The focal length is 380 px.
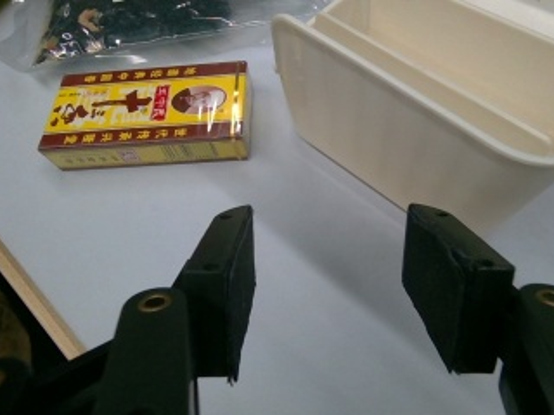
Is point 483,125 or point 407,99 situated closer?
point 407,99

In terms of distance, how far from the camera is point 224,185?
0.223 meters

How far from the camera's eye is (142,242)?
0.213 meters

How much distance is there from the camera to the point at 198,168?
230 mm

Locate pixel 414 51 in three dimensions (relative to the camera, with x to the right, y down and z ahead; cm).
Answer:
(8.2, -9.3, 21.9)

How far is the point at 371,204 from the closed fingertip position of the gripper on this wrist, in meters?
0.100

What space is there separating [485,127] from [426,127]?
0.156ft

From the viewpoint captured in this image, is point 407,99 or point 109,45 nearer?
point 407,99

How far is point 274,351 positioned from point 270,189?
0.289 ft

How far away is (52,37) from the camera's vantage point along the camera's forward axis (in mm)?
273

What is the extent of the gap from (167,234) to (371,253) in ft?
0.368

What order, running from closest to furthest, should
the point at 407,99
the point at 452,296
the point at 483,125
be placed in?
the point at 452,296 < the point at 407,99 < the point at 483,125

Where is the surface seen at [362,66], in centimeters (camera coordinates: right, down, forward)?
(3.0, -4.9, 12.8)

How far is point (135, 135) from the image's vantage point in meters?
0.217

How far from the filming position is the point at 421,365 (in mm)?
166

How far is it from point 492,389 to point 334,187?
0.401 ft

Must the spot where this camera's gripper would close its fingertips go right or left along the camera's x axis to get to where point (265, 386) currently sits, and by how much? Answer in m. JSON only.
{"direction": "left", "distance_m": 0.020}

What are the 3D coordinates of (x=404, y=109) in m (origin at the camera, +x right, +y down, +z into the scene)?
(0.044, -0.034, 0.128)

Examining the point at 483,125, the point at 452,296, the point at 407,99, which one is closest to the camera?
the point at 452,296

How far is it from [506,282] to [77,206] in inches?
9.01

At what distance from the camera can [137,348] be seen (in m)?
0.057

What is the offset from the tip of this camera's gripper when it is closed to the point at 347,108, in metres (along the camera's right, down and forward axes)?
(0.015, -0.049, 0.046)

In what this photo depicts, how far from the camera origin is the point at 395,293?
18.2 centimetres

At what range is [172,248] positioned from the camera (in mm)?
209

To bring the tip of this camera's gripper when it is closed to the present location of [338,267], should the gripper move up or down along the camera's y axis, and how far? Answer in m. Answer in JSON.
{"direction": "down", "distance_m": 0.024}

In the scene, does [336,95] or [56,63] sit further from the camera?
[56,63]

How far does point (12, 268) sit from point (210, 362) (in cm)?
19.5
